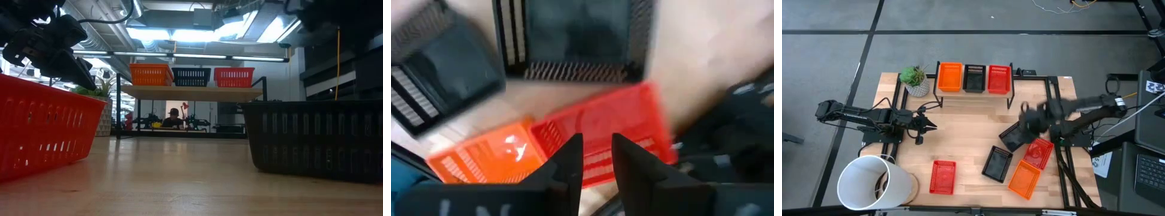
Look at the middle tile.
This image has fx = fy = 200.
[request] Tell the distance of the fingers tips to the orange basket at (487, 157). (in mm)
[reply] 276 mm.
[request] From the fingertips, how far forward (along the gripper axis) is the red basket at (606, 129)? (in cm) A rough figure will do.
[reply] 16 cm.
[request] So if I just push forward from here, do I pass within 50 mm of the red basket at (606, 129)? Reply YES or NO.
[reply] NO.
